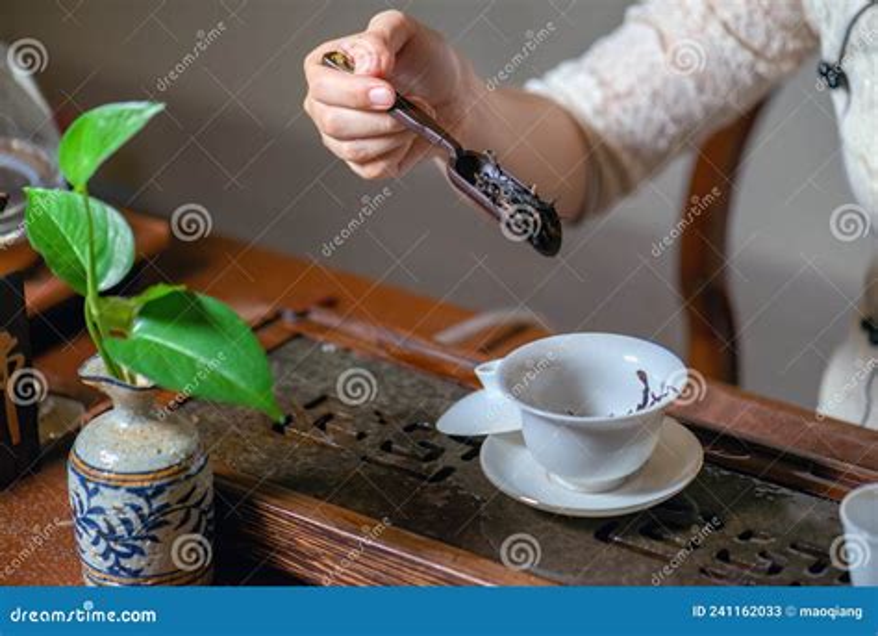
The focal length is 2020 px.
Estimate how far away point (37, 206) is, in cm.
96.1
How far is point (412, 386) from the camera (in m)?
1.133
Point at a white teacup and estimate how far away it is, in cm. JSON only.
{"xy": [588, 403], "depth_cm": 103.8}
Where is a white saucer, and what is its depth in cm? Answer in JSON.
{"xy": [575, 503], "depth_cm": 99.4}
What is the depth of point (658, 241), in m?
1.843
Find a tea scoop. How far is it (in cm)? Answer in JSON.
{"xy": [480, 177], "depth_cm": 104.0}
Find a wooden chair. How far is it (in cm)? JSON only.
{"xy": [714, 253], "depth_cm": 152.6}
